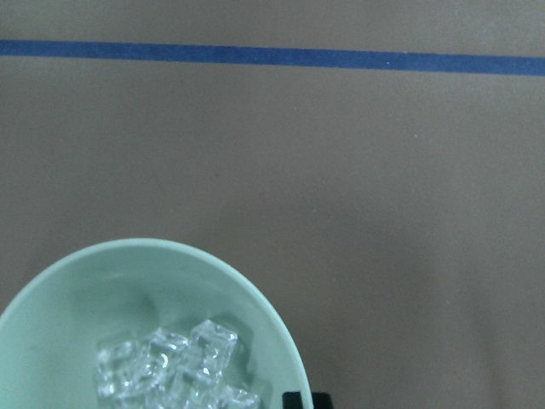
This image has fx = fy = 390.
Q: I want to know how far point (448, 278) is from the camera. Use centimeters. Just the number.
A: 19.1
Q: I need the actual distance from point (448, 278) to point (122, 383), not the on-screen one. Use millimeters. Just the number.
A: 164
